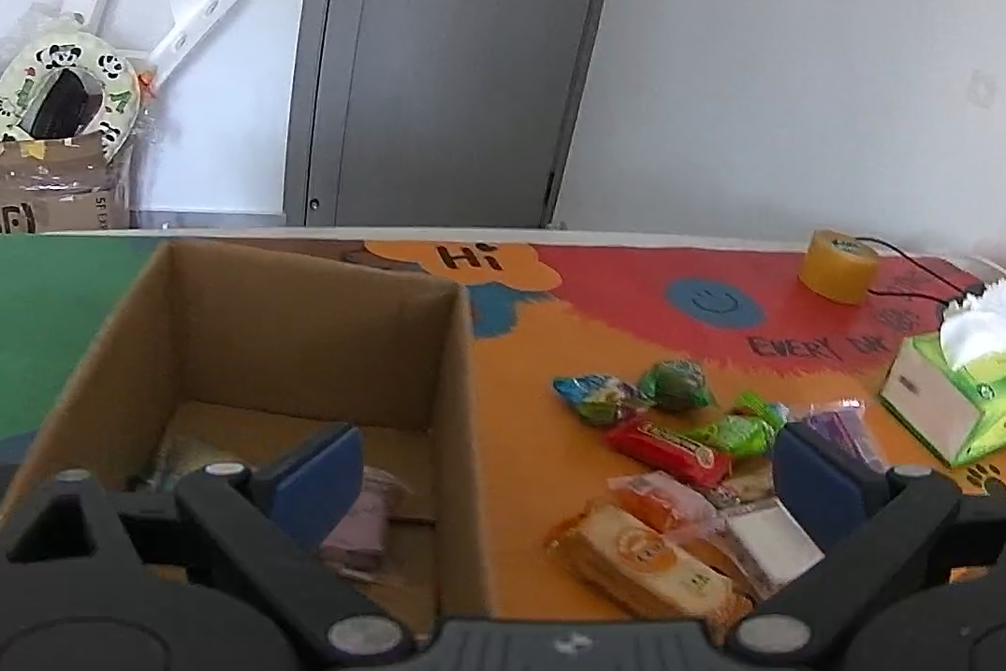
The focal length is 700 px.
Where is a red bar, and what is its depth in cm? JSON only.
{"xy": [667, 451], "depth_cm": 38.4}
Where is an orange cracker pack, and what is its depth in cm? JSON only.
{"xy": [644, 559], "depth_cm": 29.9}
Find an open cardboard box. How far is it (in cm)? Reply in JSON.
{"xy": [269, 334], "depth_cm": 32.6}
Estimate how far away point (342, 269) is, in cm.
32.1
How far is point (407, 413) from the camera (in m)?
0.358
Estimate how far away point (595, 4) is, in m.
1.994
